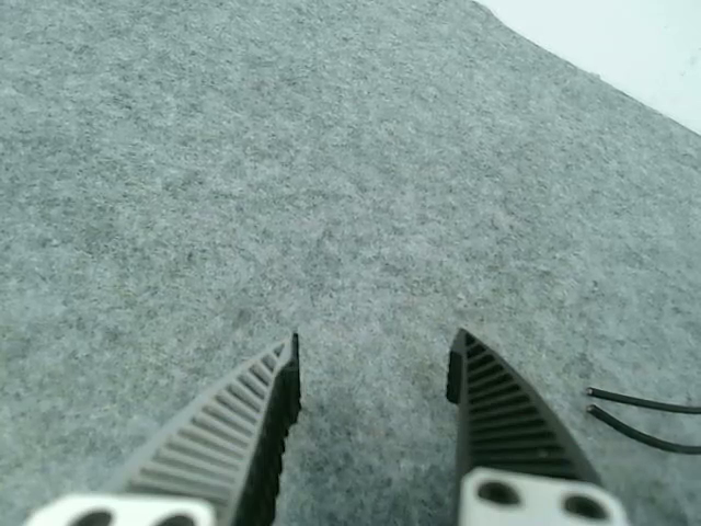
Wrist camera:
Which has the larger distance to the camera, the spot at pixel (x=609, y=472) or the spot at pixel (x=331, y=175)? Answer in a sentence. -> Of the spot at pixel (x=609, y=472) and the spot at pixel (x=331, y=175), the one with the larger depth is the spot at pixel (x=331, y=175).
Quick one: depth of the spot at pixel (x=403, y=72)? Answer in a sentence. -> In this image, the depth of the spot at pixel (x=403, y=72) is roughly 0.321 m.
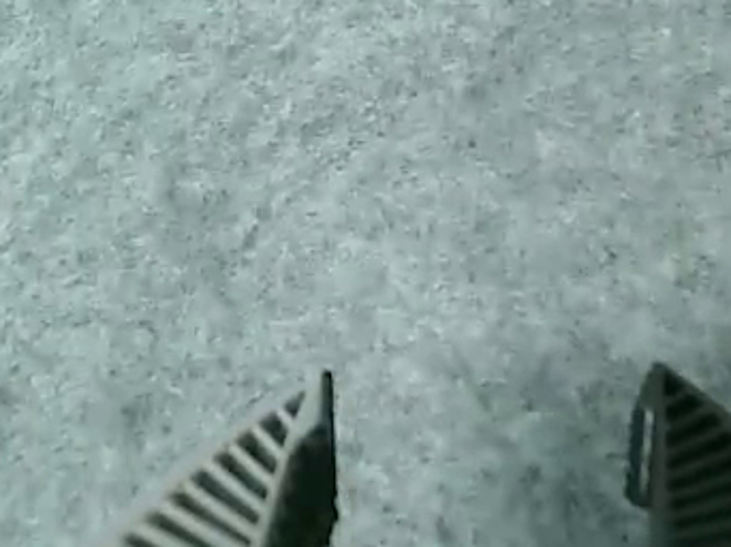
Which has the larger distance to the camera, the spot at pixel (x=697, y=445) or the spot at pixel (x=550, y=464)? Answer in a sentence. -> Of the spot at pixel (x=697, y=445) and the spot at pixel (x=550, y=464), the one with the larger depth is the spot at pixel (x=550, y=464).
Quick one: depth of the spot at pixel (x=146, y=161)? Answer in a sentence. -> In this image, the depth of the spot at pixel (x=146, y=161) is roughly 0.233 m.
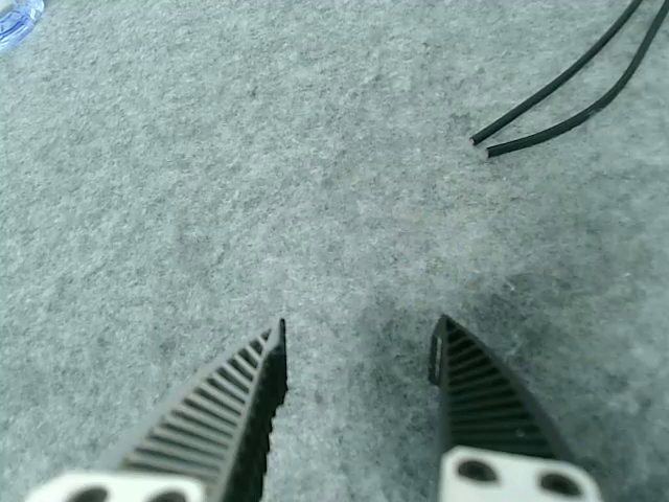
Which has the larger distance to the camera, the spot at pixel (x=627, y=363) or the spot at pixel (x=416, y=287)? Answer in a sentence. -> Of the spot at pixel (x=627, y=363) and the spot at pixel (x=416, y=287), the one with the larger depth is the spot at pixel (x=416, y=287).
Quick one: depth of the spot at pixel (x=36, y=191)? Answer in a sentence. -> In this image, the depth of the spot at pixel (x=36, y=191) is roughly 0.268 m.
